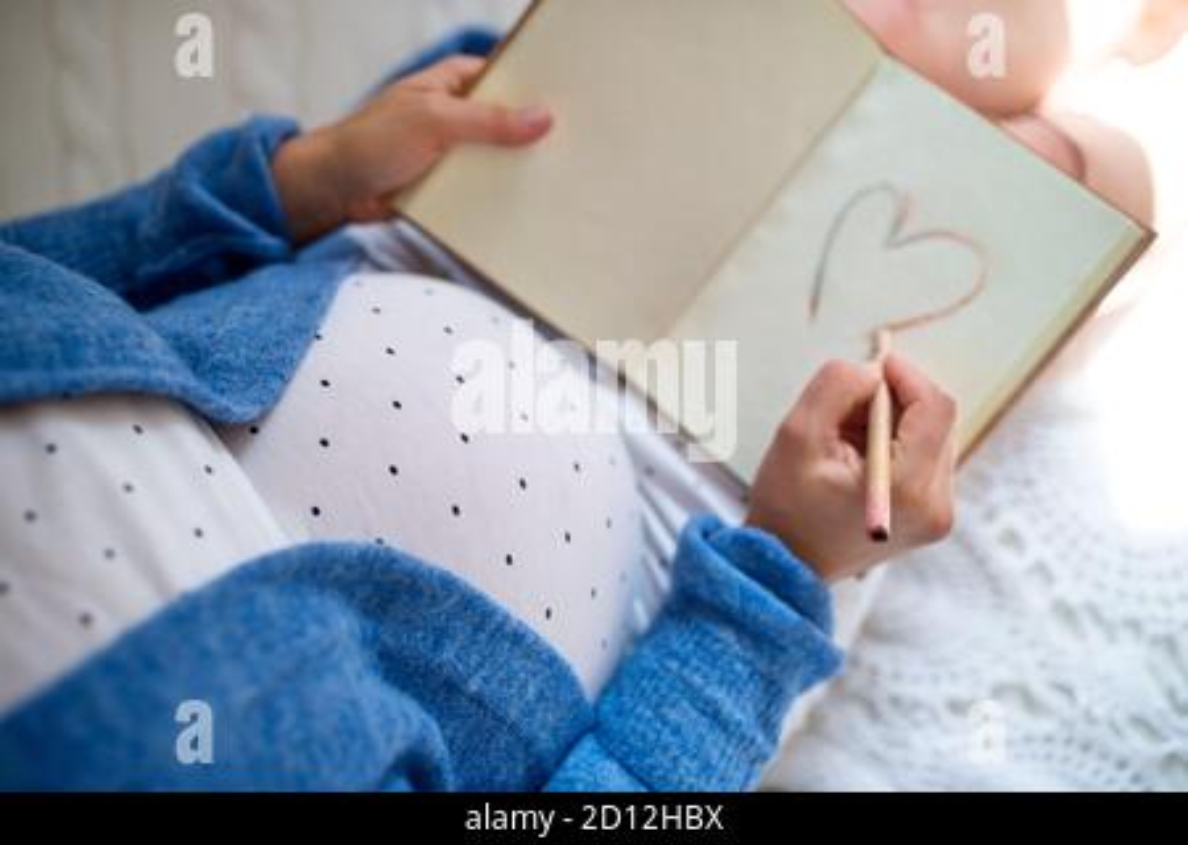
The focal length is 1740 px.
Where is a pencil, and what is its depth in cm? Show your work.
Location: (880, 452)
Endpoints: (877, 542), (883, 331)
Size in the image = √((883 − 877)² + (542 − 331)²) = 211 px
Actual size ≈ 9.5 cm
Distance = focal length × actual size / size in the image = 1740 × 9.5 / 211 = 78.3 cm
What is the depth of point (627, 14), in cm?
88.4
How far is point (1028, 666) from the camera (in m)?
0.904
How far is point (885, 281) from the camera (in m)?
0.868
